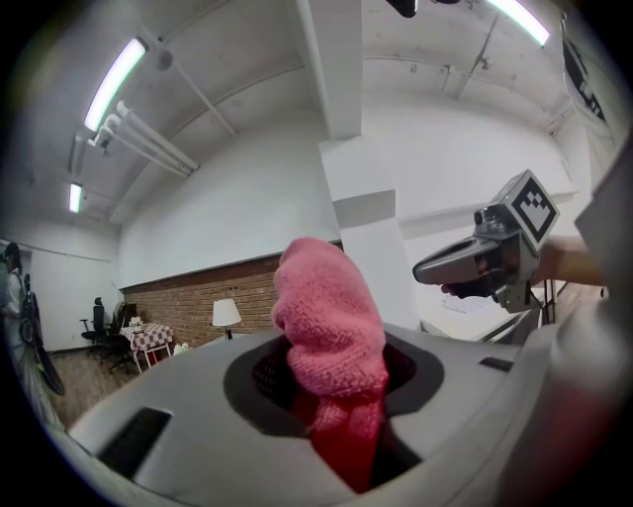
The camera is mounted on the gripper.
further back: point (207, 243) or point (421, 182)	Point (207, 243).
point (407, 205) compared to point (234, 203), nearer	Point (407, 205).
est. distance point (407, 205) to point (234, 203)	4.9 feet.
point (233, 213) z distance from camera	4.0 feet.
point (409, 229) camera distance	3.6 feet.
